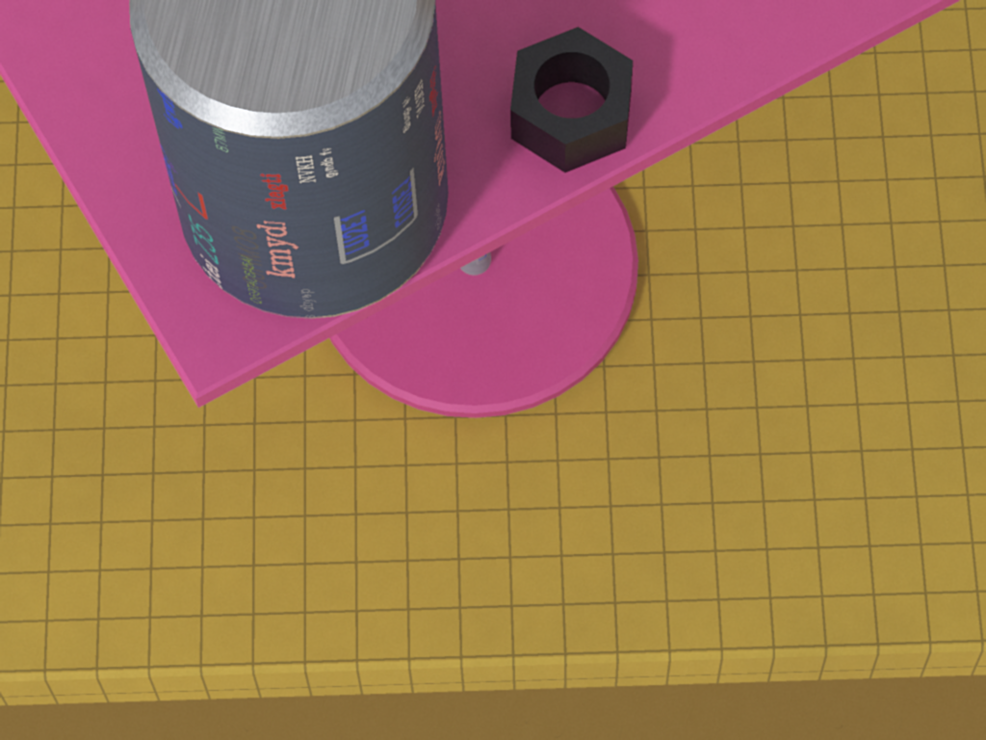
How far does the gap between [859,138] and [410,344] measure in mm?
180

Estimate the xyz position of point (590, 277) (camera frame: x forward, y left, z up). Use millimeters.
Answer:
(996, -34, 32)

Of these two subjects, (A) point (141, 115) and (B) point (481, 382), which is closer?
(A) point (141, 115)

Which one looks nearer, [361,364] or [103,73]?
[103,73]

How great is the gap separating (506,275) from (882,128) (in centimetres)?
14.8

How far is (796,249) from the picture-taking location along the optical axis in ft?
3.308

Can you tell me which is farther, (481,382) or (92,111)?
(481,382)

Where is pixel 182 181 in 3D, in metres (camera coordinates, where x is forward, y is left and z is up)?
(0.729, 0.079, 0.048)

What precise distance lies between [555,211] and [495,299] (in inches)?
7.95

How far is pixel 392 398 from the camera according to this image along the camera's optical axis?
98.5 centimetres

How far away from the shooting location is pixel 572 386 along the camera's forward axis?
98.6cm

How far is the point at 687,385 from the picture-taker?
0.988m

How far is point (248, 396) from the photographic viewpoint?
0.989 meters

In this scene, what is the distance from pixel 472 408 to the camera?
0.978 m

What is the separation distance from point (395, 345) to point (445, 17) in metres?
0.196

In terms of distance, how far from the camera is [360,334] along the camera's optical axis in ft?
3.244

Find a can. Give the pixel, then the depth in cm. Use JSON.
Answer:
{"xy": [299, 143], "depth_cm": 68.3}

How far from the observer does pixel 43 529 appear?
970mm
